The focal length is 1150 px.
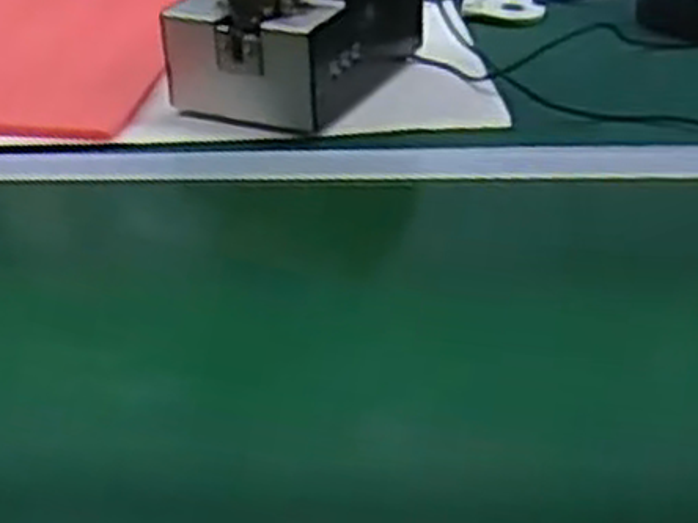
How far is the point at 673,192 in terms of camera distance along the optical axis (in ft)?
4.050

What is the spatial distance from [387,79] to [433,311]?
0.494 metres

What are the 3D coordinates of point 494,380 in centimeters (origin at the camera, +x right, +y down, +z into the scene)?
(16.7, 13.8, 133.1)

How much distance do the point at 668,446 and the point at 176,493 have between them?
1.970ft

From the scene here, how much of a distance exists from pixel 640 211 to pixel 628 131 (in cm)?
45.9

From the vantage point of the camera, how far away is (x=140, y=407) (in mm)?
1445

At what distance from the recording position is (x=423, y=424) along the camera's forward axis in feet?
4.426

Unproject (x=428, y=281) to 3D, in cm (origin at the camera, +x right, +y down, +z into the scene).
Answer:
(9.0, 2.3, 132.2)

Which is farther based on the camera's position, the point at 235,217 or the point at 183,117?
the point at 235,217

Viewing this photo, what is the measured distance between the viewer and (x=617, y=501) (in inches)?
52.12

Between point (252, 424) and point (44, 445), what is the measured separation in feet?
0.908

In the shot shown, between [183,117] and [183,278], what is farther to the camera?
[183,278]

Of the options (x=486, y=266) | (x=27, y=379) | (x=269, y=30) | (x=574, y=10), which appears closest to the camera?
(x=269, y=30)

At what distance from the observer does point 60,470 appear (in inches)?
57.78

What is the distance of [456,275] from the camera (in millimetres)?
1318

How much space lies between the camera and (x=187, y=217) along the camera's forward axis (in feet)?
4.495

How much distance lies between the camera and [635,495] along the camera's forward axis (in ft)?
4.324

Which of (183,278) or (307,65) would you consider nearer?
(307,65)

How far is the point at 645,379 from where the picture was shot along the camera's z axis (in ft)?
4.242

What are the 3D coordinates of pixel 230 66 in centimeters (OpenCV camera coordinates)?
(-8.4, -13.9, 81.2)

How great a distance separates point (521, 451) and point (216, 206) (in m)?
0.458

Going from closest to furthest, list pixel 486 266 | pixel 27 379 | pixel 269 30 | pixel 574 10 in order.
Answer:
pixel 269 30 < pixel 574 10 < pixel 486 266 < pixel 27 379

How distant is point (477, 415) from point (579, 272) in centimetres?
20.3
